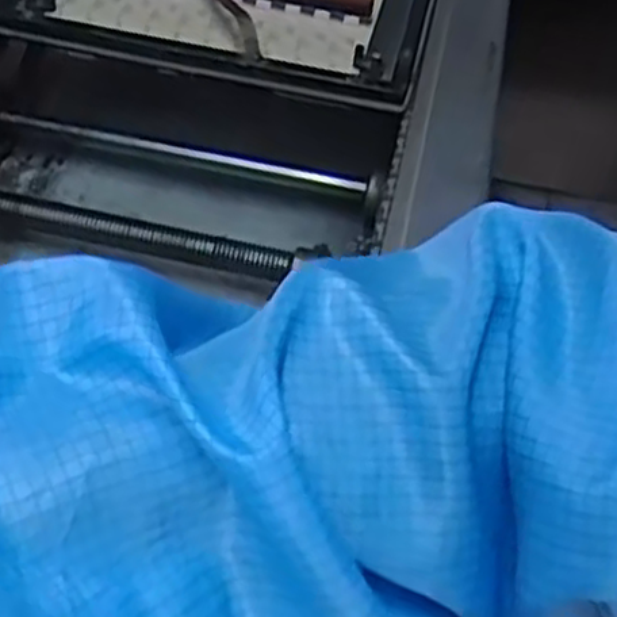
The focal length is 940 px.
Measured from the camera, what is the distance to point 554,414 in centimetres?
29.4

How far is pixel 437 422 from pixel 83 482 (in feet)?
0.35

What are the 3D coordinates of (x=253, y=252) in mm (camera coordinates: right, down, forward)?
(-33, -34, 570)

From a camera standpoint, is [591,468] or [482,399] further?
[482,399]

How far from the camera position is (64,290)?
0.938ft

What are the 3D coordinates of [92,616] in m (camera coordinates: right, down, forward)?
(-0.057, 0.082, 0.248)

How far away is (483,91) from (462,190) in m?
0.09

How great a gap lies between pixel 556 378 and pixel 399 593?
8.4 cm

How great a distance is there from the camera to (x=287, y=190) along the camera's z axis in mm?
633

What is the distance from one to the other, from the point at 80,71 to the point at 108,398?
447 mm

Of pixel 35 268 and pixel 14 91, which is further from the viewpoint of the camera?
pixel 14 91

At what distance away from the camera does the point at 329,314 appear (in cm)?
30.9

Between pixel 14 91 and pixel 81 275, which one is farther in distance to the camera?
pixel 14 91

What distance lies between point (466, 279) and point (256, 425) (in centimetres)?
10.4

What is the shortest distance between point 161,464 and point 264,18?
407 mm

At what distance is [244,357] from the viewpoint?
297 millimetres

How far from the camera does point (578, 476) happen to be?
10.90 inches

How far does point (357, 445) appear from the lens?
297 millimetres

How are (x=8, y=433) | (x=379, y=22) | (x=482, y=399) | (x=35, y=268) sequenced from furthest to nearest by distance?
(x=379, y=22) > (x=482, y=399) > (x=35, y=268) > (x=8, y=433)

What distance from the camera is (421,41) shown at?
1.994 feet

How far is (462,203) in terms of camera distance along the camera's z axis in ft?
1.68

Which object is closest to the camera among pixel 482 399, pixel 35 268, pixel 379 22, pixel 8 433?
pixel 8 433

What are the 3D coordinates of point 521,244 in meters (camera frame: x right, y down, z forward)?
(0.073, -0.022, 0.335)
